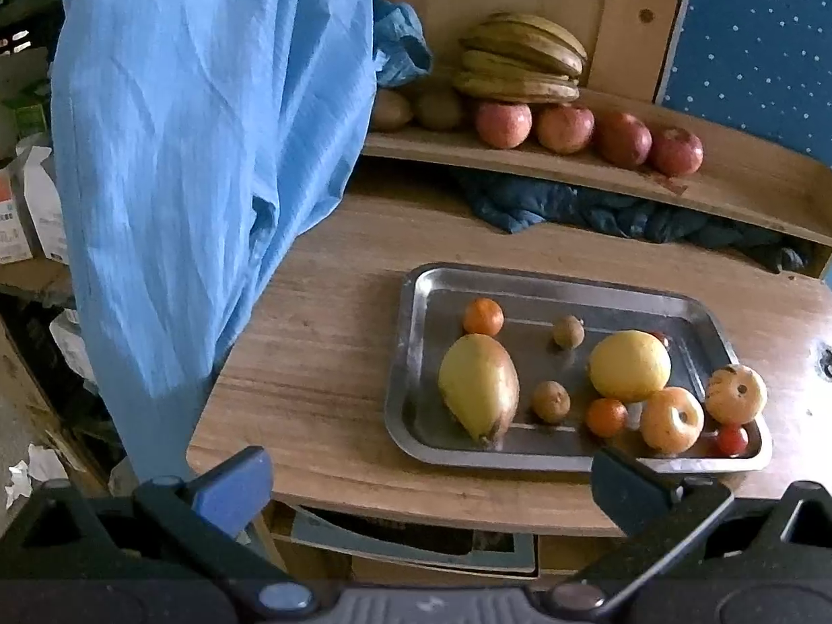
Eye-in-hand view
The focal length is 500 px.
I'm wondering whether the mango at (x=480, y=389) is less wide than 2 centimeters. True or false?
False.
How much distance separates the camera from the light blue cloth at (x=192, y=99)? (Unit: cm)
I'd say 26.7 centimeters.
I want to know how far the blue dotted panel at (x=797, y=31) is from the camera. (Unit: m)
Its depth is about 0.406 meters.
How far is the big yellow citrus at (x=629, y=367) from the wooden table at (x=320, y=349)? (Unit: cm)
Straight line: 22.6 centimeters.
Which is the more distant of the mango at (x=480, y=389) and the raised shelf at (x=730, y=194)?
Farther: the raised shelf
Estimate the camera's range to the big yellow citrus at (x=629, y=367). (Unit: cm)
33.2 centimeters or so.
